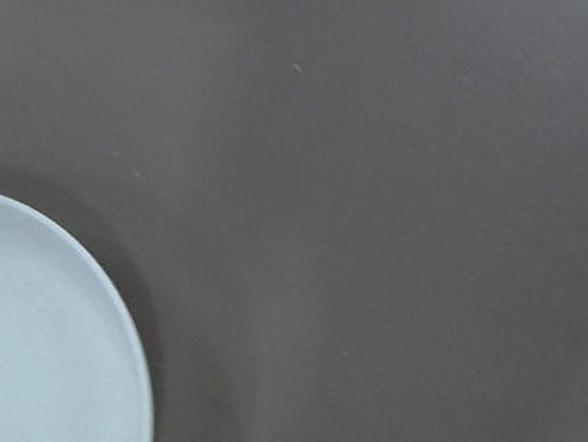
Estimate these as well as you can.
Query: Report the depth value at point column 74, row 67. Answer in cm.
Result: 33.0 centimetres
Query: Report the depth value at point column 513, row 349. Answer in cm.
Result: 26.9 centimetres
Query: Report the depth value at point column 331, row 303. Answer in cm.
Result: 28.9 centimetres
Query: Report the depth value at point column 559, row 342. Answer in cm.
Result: 26.5 centimetres
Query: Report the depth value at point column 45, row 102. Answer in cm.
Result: 33.2 centimetres
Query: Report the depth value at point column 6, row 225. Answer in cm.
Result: 31.9 centimetres
